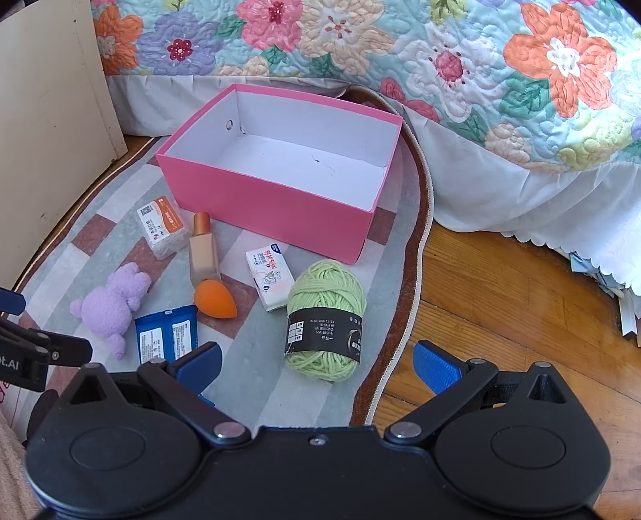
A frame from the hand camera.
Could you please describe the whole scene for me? An open, empty pink box with a white interior sits on a patterned rug beside a bed with a colourful floral quilt. Around it on the rug are a ball of light green yarn, a small purple plush toy, an orange sponge-like item, a bottle with a brownish cap, a blue packet and a couple of small packages. Black gripper parts with blue pads are visible at the edges of the view, and there is wooden flooring to the right.
For this image, determine the depth of the box at <265, 208>. Approx. 33.9 cm
Which of point <223, 269> and point <145, 190> is at the front, depth-wise? Point <223, 269>
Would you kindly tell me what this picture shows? It shows a robot gripper's view of a pink box and several small items lying on a rug next to a bed.
Report the point-to-point distance between point <250, 463> and the box at <265, 208>. Approx. 31.8 cm
